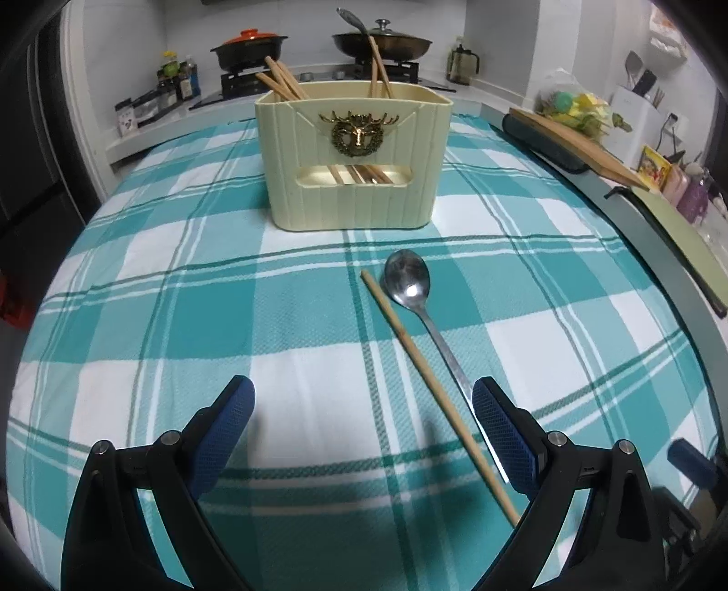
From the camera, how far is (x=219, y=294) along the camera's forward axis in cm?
20.4

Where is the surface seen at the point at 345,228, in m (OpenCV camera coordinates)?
(-0.015, -0.067, 0.255)

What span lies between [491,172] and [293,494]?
446 mm

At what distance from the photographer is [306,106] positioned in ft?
0.533

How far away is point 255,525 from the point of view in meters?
0.106

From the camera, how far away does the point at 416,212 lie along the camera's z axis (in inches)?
9.65

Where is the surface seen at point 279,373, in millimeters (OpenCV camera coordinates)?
(-51, 45, 166)

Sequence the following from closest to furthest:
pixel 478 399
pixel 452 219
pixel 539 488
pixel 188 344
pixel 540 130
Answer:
1. pixel 539 488
2. pixel 478 399
3. pixel 188 344
4. pixel 452 219
5. pixel 540 130

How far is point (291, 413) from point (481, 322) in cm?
14.6

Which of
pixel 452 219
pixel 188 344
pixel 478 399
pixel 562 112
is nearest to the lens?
pixel 478 399

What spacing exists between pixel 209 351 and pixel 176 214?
0.702ft

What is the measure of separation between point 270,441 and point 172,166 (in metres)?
0.502

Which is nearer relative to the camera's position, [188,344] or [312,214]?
[188,344]

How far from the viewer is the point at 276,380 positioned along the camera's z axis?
163mm

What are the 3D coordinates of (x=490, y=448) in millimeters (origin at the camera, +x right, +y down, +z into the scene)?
(76, 86, 136)

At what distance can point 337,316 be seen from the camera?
0.195 metres

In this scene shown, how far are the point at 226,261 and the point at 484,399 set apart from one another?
0.739ft

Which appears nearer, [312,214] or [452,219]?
[312,214]

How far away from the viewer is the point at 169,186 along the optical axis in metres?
0.331

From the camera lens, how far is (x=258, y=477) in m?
0.125

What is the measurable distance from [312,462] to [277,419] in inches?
1.29

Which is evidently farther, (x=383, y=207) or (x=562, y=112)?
(x=562, y=112)

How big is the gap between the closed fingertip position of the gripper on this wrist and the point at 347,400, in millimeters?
36

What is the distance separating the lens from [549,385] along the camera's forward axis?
0.162m

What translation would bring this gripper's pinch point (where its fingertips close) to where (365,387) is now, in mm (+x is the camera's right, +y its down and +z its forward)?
(2, 17, 32)

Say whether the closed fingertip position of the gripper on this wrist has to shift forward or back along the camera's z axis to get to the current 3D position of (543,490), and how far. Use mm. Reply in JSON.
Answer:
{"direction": "back", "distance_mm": 83}

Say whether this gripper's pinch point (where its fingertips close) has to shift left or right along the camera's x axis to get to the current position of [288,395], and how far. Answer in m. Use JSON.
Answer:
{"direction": "left", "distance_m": 0.044}
